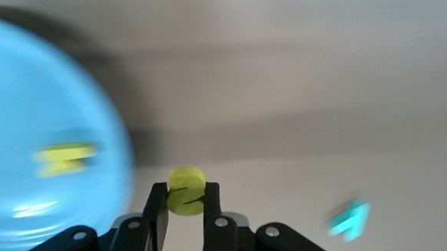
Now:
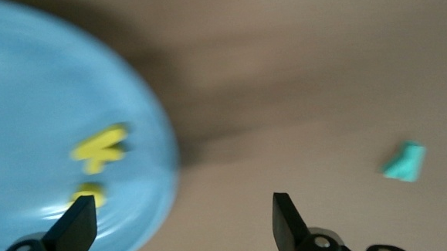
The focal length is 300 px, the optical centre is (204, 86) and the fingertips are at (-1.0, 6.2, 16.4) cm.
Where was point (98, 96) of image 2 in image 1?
[69, 111]
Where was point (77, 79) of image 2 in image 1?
[53, 93]
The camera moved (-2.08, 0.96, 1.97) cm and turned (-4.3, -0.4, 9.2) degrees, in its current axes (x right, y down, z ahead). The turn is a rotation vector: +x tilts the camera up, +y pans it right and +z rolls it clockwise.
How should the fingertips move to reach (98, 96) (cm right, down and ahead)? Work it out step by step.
Same point in image 1: (69, 111)
Lens distortion: small
Without the rotation = (69, 111) rotated by (4.3, 0.4, -9.2) degrees = (76, 109)
Parallax in x = 76 − 98 = -22 px
Pixels from centre = 76 − 204 = -128 px
Depth = (focal length × move right − pixels from centre × move ahead) ÷ parallax = (300 × (-2.08) − (-128) × 1.97) ÷ (-22) = (-624 − (-252.16)) ÷ (-22) = -371.84 ÷ (-22) = 16.9 cm
Right of the camera = (x − centre x) × depth ÷ focal length = (98 − 204) × 16.9 ÷ 300 = -6.0 cm
Down from the camera = (y − centre y) × depth ÷ focal length = (96 − 86) × 16.9 ÷ 300 = 0.6 cm
Offset = (right, down, depth) − fingertips = (-6.0, 0.6, 16.9) − (-1.0, 6.2, 16.4) = (-5.0, -5.6, 0.5) cm
Between the fingers? no
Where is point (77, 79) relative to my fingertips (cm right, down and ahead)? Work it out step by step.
Same point in image 1: (53, 93)
Lens distortion: small
Without the rotation = (53, 93) rotated by (4.3, 0.4, -9.2) degrees = (57, 94)
Parallax in x = 57 − 77 = -20 px
Pixels from centre = 57 − 204 = -147 px
Depth = (focal length × move right − pixels from centre × move ahead) ÷ parallax = (300 × (-2.08) − (-147) × 1.97) ÷ (-20) = (-624 − (-289.59)) ÷ (-20) = -334.41 ÷ (-20) = 16.7 cm
Right of the camera = (x − centre x) × depth ÷ focal length = (77 − 204) × 16.7 ÷ 300 = -7.1 cm
Down from the camera = (y − centre y) × depth ÷ focal length = (79 − 86) × 16.7 ÷ 300 = -0.4 cm
Offset = (right, down, depth) − fingertips = (-7.1, -0.4, 16.7) − (-1.0, 6.2, 16.4) = (-6.1, -6.6, 0.3) cm
Between the fingers? no
